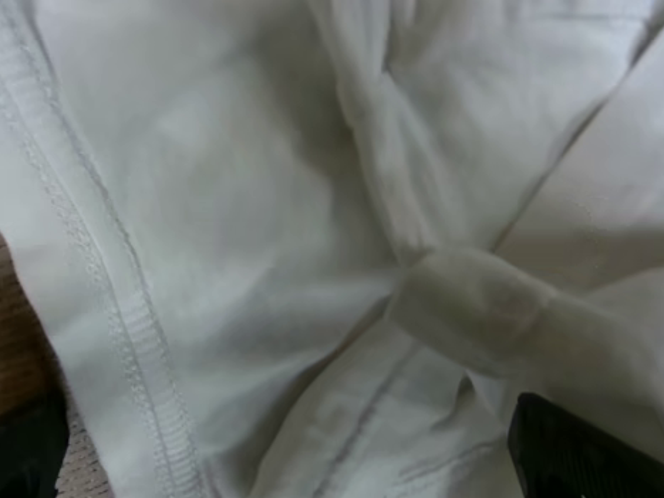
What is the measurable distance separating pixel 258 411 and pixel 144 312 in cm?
3.9

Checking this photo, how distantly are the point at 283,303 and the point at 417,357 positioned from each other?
0.04m

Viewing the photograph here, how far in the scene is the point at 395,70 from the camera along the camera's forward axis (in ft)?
0.34

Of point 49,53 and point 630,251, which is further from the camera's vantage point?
point 630,251

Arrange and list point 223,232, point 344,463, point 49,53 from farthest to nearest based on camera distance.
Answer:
point 344,463, point 223,232, point 49,53

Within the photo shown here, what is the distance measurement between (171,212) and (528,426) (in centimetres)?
8.2

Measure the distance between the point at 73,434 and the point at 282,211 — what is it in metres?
0.07

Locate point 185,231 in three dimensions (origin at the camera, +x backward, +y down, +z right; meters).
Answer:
(-0.095, -0.004, -0.031)

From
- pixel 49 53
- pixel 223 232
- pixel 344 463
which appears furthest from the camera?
pixel 344 463

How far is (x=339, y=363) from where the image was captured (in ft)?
0.39

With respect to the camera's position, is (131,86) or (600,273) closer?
(131,86)

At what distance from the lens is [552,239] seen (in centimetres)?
13.1

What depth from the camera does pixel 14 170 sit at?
0.258ft

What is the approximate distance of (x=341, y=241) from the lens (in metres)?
0.11

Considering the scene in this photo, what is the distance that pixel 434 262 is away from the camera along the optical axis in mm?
112

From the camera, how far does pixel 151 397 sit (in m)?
0.10

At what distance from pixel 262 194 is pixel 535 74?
7.3 cm

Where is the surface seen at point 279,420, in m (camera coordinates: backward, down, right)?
(-0.117, 0.044, -0.014)

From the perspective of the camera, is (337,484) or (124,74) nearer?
(124,74)

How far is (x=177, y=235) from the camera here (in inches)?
3.70

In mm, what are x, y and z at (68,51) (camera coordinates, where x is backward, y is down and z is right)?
(-78, -35, -47)

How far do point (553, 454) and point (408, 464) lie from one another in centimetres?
5.5

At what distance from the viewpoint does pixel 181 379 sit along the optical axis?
103 millimetres
